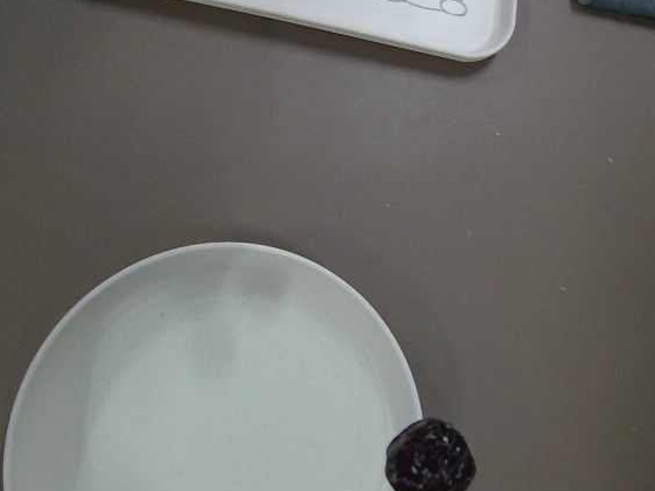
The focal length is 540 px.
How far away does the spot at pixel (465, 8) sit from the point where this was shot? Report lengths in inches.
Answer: 14.0 inches
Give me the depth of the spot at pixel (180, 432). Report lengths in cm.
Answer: 28.2 centimeters
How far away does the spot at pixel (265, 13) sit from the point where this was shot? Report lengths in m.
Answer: 0.326 meters
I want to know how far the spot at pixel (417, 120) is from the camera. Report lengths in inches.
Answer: 13.3 inches
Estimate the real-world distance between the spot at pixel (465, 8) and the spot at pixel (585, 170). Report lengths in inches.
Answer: 5.2 inches
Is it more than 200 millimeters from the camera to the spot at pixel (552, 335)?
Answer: yep
